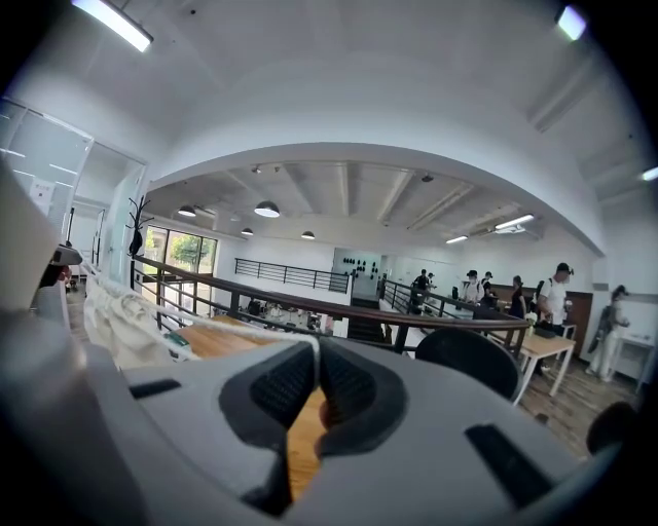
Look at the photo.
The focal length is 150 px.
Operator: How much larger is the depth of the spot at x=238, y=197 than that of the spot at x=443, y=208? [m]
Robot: 1.70 m.
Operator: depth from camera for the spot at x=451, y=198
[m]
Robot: 3.25 m.
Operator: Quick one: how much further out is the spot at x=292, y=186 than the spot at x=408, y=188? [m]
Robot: 0.94 m.
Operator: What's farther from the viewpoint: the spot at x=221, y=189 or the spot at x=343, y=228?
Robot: The spot at x=343, y=228.
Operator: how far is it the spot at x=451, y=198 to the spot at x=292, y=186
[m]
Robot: 4.66 m.
